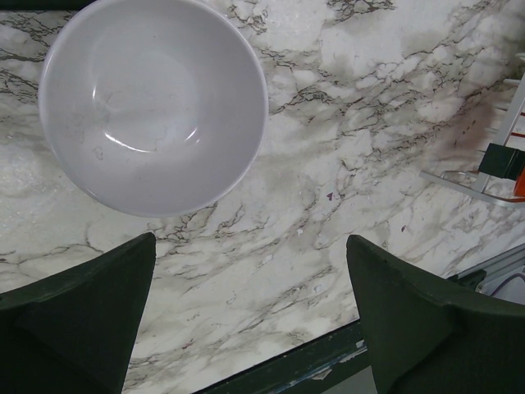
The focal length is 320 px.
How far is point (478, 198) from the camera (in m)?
0.313
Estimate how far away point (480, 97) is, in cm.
37.5
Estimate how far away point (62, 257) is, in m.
0.215
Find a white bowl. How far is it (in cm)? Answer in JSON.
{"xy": [153, 94], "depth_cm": 19.8}
